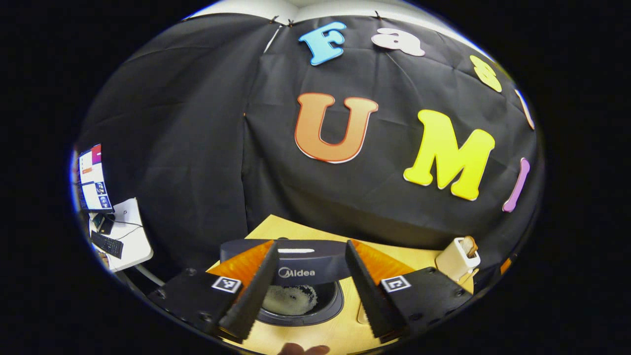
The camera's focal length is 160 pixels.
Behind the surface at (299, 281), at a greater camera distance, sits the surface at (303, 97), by 42.1 cm.
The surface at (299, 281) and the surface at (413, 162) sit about 48.7 cm from each other.
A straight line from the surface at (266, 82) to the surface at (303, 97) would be 22.7 cm long.
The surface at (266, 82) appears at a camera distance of 56.6 cm.
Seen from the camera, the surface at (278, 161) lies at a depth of 63.5 cm.
